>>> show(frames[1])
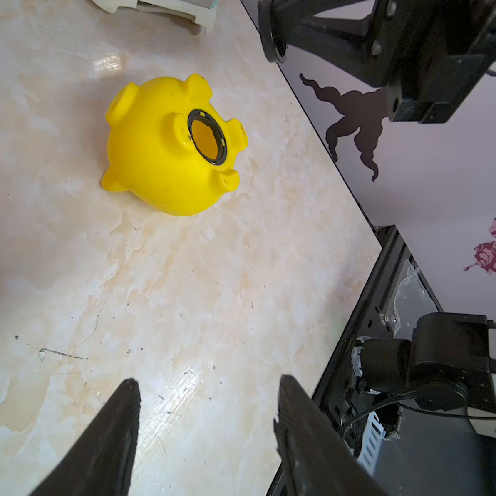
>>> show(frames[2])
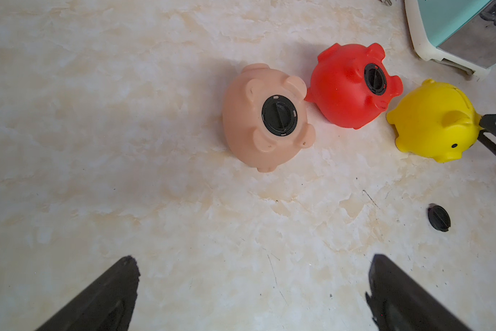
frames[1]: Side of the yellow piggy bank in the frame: left.
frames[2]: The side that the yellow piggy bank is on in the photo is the right.
